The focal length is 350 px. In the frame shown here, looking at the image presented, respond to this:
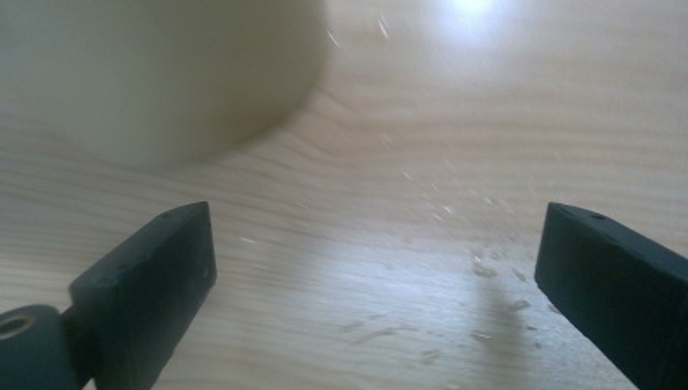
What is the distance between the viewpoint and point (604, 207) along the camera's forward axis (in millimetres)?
136

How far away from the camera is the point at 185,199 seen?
146mm

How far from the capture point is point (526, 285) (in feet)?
0.402

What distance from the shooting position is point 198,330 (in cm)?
11.9

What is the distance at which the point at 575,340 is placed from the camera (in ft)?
0.371

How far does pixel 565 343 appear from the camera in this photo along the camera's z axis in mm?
113

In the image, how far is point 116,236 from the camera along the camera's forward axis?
5.43 inches

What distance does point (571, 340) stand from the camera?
0.113 meters
